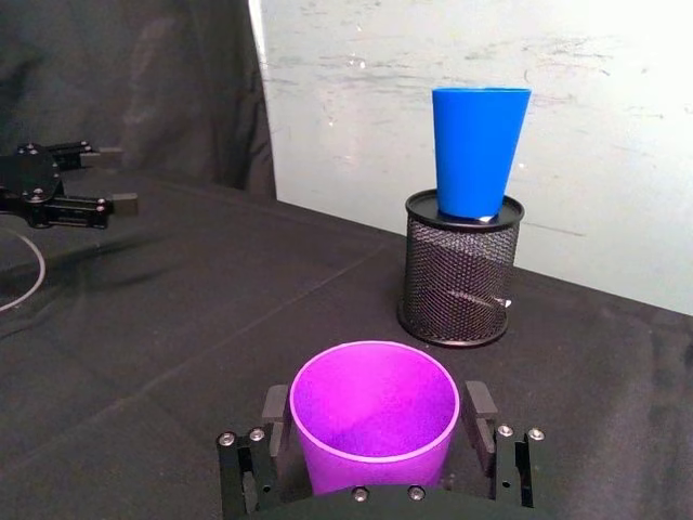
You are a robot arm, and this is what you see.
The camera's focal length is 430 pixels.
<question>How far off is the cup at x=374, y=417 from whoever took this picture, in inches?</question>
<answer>Close to 8.0 inches.</answer>
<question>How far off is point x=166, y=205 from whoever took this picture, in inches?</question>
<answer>Close to 25.3 inches.</answer>
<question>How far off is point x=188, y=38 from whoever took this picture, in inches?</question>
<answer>Close to 32.9 inches.</answer>
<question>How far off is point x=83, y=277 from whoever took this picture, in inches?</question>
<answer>Close to 16.9 inches.</answer>
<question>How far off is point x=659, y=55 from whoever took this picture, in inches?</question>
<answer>Close to 20.1 inches.</answer>
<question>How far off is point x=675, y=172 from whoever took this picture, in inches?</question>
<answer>Close to 21.2 inches.</answer>
